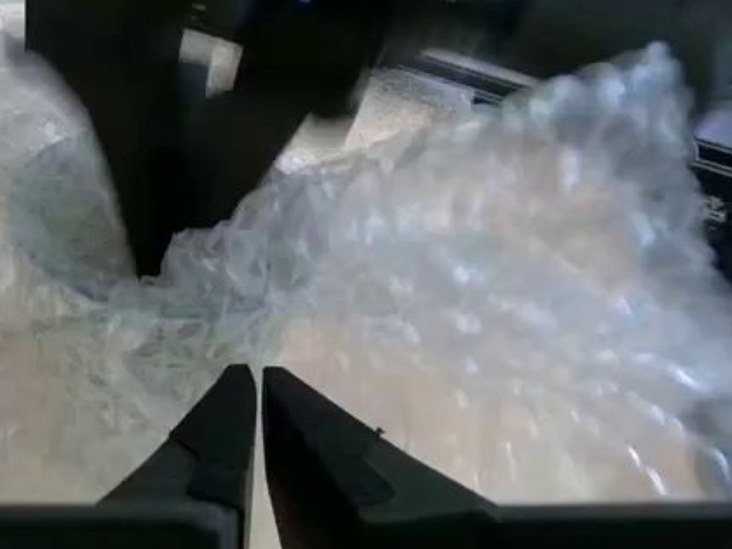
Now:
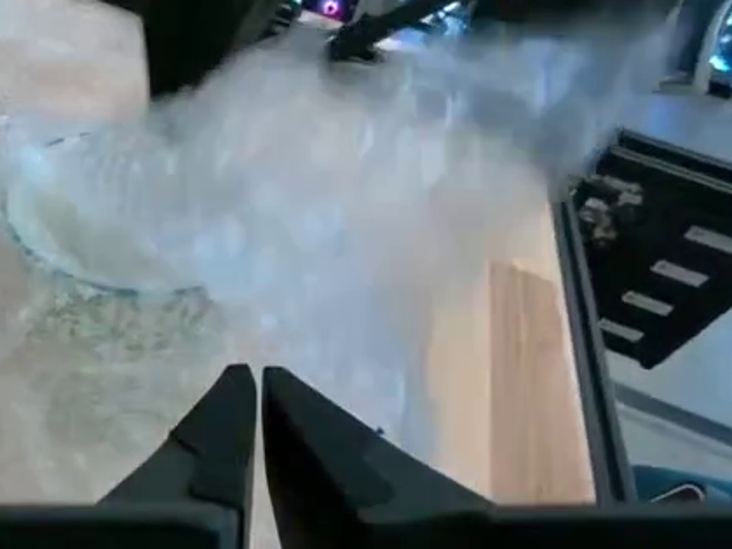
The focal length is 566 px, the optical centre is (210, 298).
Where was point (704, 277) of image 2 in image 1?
out of view
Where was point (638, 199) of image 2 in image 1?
[721, 215]
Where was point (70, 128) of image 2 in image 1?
hidden
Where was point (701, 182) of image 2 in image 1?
out of view
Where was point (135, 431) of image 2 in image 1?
hidden
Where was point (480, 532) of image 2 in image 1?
on the gripper
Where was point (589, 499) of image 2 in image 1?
out of view
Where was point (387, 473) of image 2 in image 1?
on the gripper
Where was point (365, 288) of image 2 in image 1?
[426, 311]
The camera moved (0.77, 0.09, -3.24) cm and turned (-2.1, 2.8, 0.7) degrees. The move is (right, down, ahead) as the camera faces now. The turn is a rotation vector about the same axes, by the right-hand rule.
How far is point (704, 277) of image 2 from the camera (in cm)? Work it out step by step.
Same point in image 1: out of view, so can't triangulate
Estimated depth ≈ 52.4 cm
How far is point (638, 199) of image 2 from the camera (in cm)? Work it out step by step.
Same point in image 1: (721, 215)
Lens distortion: too large to triangulate
Estimated depth ≈ 51.5 cm
